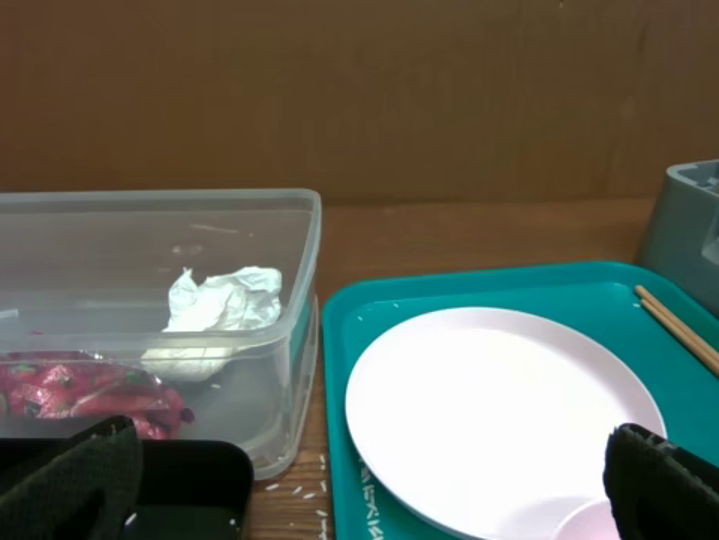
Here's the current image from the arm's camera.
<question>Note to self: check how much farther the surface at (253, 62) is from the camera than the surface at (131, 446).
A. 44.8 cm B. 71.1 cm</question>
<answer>A</answer>
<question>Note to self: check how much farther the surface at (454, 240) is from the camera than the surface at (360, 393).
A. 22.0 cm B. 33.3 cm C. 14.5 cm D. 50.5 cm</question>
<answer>A</answer>
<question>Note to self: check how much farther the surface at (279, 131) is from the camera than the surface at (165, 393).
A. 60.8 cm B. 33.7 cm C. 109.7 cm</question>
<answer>B</answer>
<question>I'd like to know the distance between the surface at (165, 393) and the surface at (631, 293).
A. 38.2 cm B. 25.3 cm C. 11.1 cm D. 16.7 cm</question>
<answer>A</answer>
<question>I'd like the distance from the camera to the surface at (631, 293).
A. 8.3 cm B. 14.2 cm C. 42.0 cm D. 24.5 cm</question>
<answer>C</answer>
